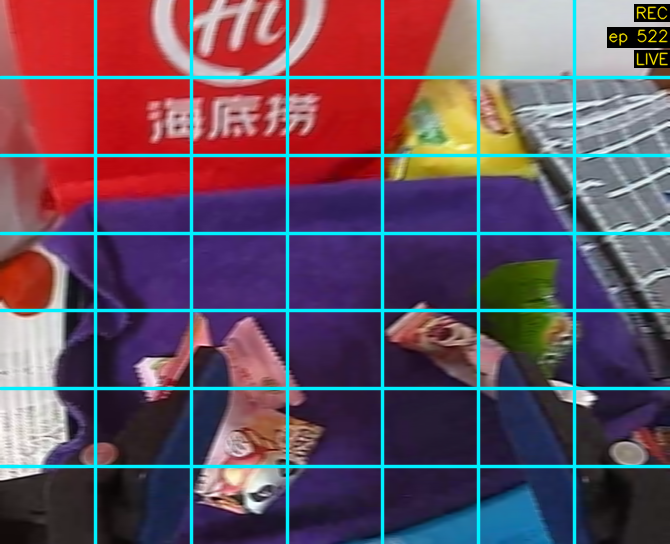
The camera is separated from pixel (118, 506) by 69 mm.
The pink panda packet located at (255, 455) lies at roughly 194 mm from the camera.
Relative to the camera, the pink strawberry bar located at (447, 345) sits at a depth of 274 mm.
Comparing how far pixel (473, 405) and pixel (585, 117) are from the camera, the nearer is pixel (473, 405).
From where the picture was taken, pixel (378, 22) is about 236 mm away.
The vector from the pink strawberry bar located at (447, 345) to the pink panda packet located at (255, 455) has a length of 130 mm.
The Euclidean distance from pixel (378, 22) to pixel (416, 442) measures 228 mm.
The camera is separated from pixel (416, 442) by 261 mm.
